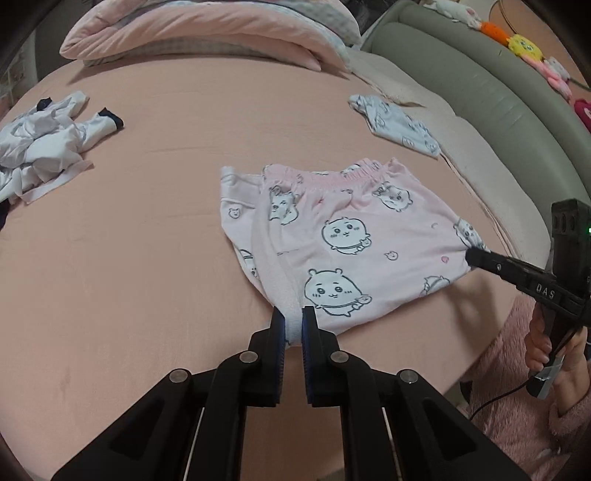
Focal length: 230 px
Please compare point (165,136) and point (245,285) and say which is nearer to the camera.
point (245,285)
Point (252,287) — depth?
roughly 16.5 centimetres
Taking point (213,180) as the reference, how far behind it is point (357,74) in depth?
roughly 43.3 centimetres
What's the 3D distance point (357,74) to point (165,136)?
roughly 78.4 centimetres
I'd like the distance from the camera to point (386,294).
roughly 14.0 centimetres
